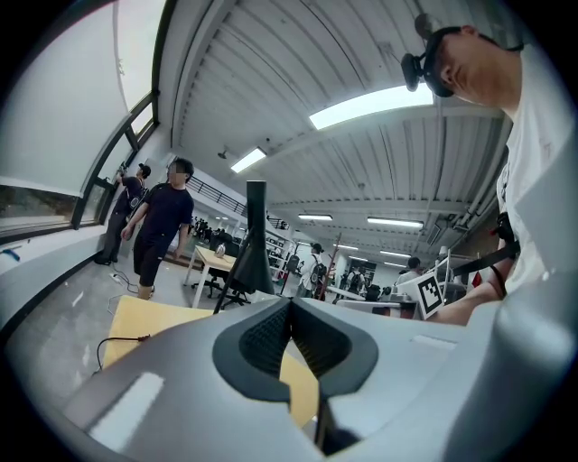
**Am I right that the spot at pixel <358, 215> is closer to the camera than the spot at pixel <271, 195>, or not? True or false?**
true

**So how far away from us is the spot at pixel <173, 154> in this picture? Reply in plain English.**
I'd say 291 cm.

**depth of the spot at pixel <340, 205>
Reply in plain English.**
Maybe 332 cm.

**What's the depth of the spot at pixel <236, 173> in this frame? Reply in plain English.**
Roughly 356 cm.

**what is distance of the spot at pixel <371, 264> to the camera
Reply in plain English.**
I'd say 511 cm.

